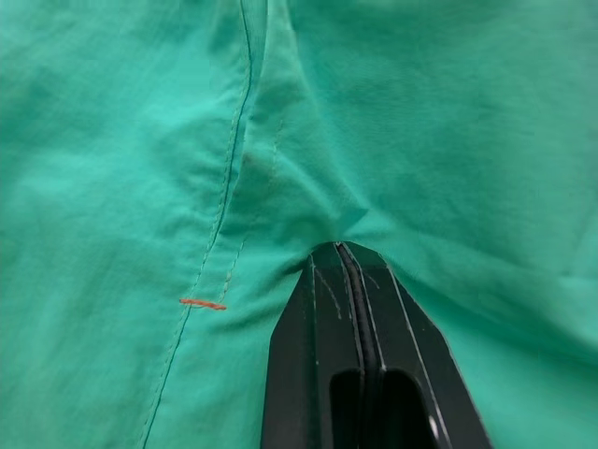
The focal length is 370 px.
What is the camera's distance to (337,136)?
0.309ft

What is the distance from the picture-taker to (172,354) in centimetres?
7.6

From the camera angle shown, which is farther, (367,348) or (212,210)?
(212,210)

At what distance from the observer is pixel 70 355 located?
3.16 inches

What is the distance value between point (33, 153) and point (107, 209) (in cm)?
2.6

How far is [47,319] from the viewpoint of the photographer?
0.082 metres

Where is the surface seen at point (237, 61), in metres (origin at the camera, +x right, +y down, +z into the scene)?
(-0.016, -0.043, 0.097)

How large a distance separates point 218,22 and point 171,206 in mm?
52

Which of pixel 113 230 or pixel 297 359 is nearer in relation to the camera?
pixel 297 359

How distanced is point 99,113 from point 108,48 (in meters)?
0.019

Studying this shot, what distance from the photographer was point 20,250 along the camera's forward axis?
85mm

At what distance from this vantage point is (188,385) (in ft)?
0.262

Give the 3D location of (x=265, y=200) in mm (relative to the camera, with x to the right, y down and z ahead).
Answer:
(-8, -6, 90)

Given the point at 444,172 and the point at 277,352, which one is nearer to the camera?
the point at 277,352

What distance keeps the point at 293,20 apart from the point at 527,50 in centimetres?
5.5

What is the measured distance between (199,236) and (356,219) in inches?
1.52

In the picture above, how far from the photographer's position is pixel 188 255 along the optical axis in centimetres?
8.8

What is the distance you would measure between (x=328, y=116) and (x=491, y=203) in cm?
4.4

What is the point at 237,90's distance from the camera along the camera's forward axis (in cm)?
9.5

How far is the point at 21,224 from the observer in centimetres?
8.6

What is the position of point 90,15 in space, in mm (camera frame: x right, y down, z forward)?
(-57, -57, 100)
